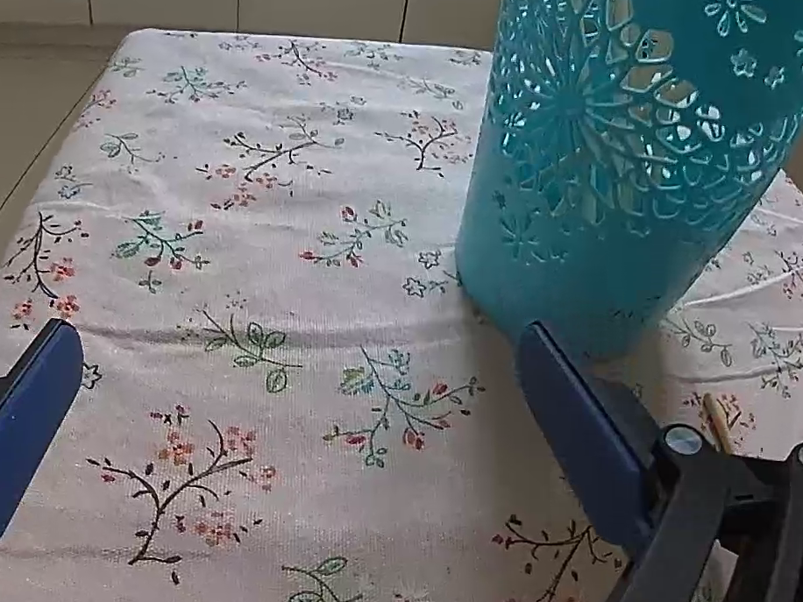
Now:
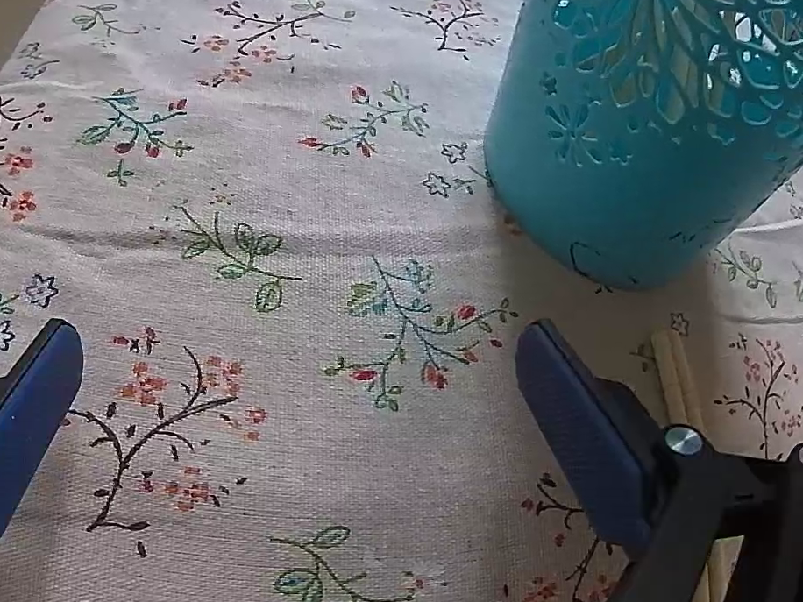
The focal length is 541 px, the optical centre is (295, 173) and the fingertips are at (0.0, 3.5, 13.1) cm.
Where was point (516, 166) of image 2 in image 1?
[479, 267]
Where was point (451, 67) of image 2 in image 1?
[427, 185]
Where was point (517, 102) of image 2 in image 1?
[477, 215]
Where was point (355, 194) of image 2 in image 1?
[346, 296]
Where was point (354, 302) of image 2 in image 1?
[346, 383]
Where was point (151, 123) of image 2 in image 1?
[174, 241]
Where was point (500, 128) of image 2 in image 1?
[466, 236]
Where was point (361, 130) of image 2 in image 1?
[350, 244]
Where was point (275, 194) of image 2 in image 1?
[280, 299]
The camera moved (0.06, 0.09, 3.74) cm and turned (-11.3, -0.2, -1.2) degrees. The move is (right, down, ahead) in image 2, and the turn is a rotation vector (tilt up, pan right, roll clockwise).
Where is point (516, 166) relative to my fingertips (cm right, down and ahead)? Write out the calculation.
Match in image 1: (479, 267)
Lens distortion: small
Without the rotation = (479, 267) rotated by (11.3, 0.2, 1.2) degrees = (477, 163)
Parallax in x = 477 - 516 = -39 px
Pixels from centre = 477 - 295 = 182 px
Depth = (focal length × move right - pixels from centre × move ahead) / parallax = (541 × 0.06 - 182 × 3.74) / (-39) = (32.46 - 680.68) / (-39) = -648.22 / (-39) = 16.6 cm
Right of the camera ≈ 7.2 cm
Down from the camera ≈ -0.2 cm
From the fingertips = (right, down, depth) - fingertips = (7.2, -0.2, 16.6) - (0.0, 3.5, 13.1) = (7.2, -3.7, 3.5) cm
Would the fingertips close on that exact spot? no
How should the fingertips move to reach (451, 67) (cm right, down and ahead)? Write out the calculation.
Match in image 1: (427, 185)
Lens distortion: too large to triangulate
Depth ≈ 21.9 cm
Right of the camera ≈ 6.6 cm
Down from the camera ≈ -4.5 cm
From the fingertips = (right, down, depth) - fingertips = (6.6, -4.5, 21.9) - (0.0, 3.5, 13.1) = (6.6, -8.0, 8.8) cm
Would the fingertips close on that exact spot? no
